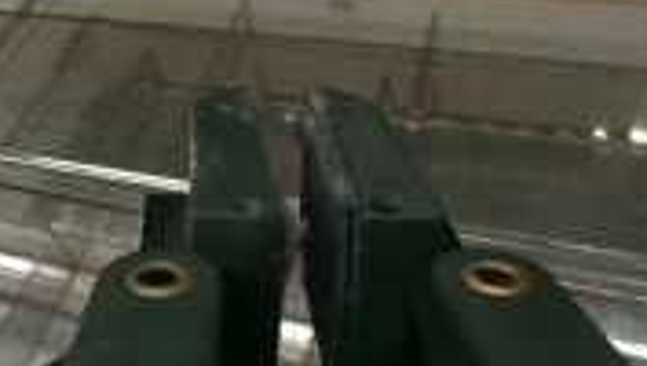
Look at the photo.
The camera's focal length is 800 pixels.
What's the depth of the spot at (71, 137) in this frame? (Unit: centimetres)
20.9

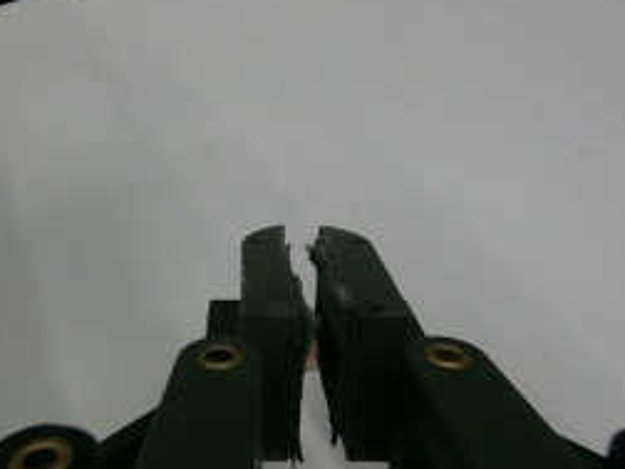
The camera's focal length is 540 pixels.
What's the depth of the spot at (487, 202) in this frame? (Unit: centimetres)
18.4

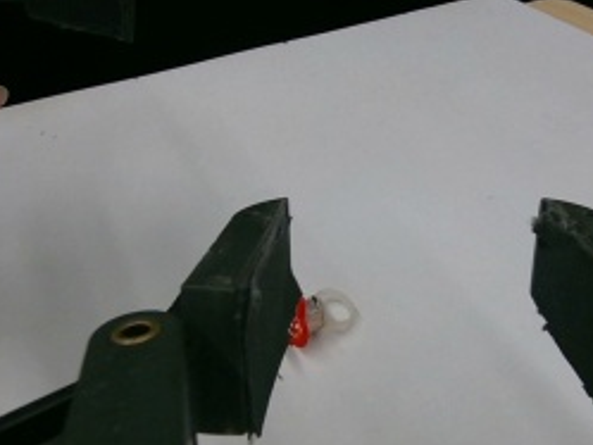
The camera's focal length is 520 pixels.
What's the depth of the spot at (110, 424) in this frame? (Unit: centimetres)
5.5

